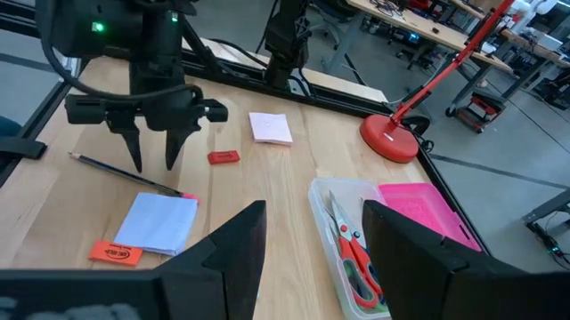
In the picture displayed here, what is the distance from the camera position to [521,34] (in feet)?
9.266

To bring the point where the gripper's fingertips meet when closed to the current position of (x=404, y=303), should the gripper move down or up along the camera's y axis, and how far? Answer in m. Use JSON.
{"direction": "down", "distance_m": 0.020}

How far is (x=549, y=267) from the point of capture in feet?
6.739

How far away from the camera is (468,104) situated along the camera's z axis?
335.1cm

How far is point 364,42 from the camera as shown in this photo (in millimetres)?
3962

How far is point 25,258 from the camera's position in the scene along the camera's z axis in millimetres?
281

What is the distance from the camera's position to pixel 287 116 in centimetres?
61.5

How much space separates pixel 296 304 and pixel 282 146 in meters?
0.283

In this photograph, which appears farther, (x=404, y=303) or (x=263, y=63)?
(x=263, y=63)

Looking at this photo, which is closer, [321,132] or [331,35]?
[321,132]

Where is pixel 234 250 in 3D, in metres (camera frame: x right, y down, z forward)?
(-0.012, 0.021, 0.067)

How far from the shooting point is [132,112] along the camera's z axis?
323 millimetres

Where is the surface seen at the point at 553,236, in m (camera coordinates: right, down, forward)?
(2.154, 0.616, 2.303)

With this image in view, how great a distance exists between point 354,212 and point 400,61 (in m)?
4.019

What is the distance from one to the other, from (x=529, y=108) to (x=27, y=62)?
6.047m

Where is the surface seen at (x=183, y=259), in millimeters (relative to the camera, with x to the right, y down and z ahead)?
(-22, 21, 63)

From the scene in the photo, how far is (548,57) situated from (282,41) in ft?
12.265

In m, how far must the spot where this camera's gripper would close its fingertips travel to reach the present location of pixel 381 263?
0.031

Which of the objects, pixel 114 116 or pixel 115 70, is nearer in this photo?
pixel 114 116

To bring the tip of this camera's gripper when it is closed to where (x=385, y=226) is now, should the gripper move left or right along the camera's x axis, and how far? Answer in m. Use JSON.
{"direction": "right", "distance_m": 0.019}

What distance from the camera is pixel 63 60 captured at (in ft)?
1.483

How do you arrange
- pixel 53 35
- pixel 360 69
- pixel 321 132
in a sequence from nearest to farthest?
pixel 53 35 < pixel 321 132 < pixel 360 69

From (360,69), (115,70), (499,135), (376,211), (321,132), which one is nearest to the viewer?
(376,211)

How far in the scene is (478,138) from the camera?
3188mm

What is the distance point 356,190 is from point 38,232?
438 millimetres

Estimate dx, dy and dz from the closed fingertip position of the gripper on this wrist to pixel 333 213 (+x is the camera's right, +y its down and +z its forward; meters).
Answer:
(0.064, 0.066, 0.347)

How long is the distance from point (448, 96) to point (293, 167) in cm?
369.5
